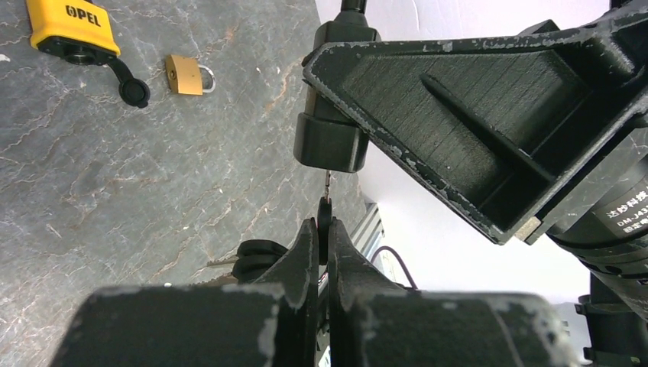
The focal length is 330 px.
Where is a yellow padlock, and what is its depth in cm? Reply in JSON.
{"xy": [183, 66], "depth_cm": 31.7}
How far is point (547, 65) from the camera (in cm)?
10.3
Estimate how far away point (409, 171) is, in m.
0.11
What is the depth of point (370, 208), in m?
0.76
